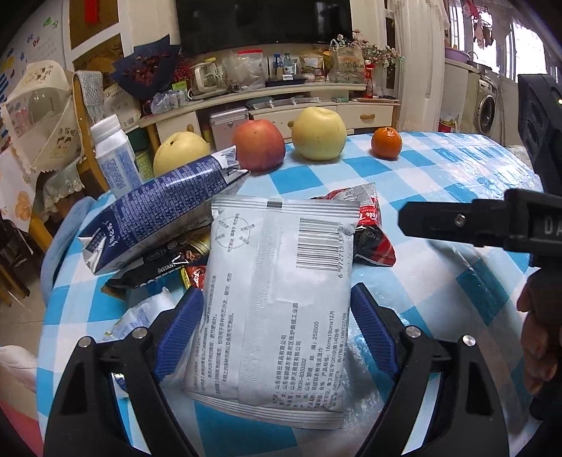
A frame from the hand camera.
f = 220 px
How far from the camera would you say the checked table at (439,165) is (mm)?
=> It's about 289 millimeters away.
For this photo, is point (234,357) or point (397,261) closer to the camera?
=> Point (234,357) sits closer.
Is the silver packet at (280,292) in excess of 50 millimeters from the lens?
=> Yes.
